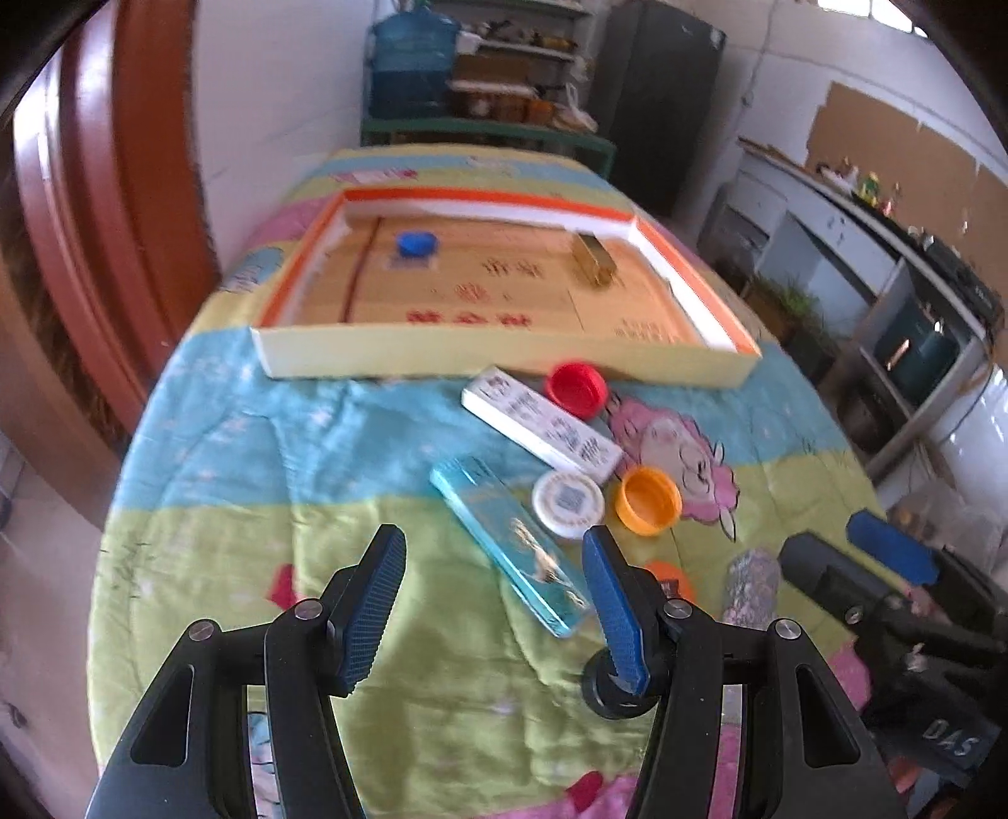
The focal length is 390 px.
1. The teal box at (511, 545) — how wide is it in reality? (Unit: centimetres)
2.2 cm
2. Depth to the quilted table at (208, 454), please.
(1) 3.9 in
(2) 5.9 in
2
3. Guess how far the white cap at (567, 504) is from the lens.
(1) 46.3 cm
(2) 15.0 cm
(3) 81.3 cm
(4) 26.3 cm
2
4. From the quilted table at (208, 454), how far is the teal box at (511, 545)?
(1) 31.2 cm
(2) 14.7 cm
2
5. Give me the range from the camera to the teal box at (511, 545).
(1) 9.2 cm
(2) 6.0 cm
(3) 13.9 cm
3
